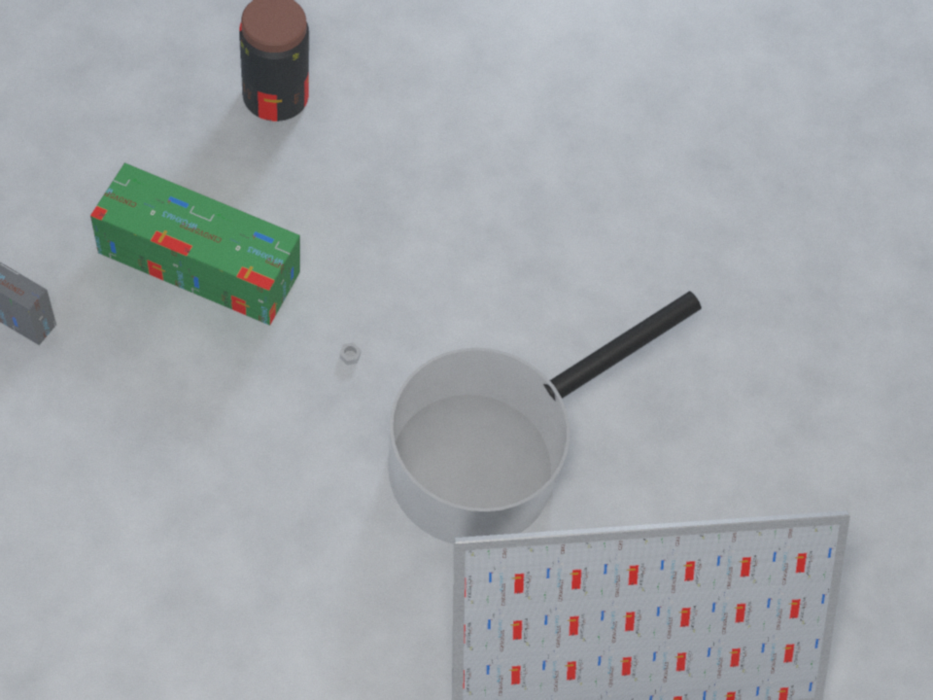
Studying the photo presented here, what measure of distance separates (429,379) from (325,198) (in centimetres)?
27.3

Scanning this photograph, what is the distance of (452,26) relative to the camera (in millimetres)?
1900

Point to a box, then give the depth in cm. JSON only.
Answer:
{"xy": [196, 243], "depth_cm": 165.1}

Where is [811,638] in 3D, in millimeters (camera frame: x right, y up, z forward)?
(313, -261, 1507)

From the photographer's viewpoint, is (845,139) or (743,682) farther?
(845,139)

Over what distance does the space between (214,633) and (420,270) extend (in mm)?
442

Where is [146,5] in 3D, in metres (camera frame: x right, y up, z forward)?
(-0.362, 0.389, 1.877)

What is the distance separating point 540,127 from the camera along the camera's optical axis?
1845 mm

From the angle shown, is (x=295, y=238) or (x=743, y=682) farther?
(x=295, y=238)

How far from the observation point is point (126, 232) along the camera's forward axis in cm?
165.5

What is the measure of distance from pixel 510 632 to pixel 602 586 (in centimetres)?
9.0

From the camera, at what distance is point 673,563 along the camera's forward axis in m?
1.444

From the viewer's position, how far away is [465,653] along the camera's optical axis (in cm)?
146.0

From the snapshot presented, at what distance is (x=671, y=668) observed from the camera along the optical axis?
1.501 metres

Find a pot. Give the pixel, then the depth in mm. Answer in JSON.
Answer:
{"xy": [494, 432], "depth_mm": 1660}

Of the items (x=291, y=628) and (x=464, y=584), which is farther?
(x=291, y=628)

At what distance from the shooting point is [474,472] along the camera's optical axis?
1.637 meters

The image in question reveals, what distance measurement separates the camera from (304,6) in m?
1.896

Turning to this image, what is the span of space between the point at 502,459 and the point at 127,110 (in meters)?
0.571
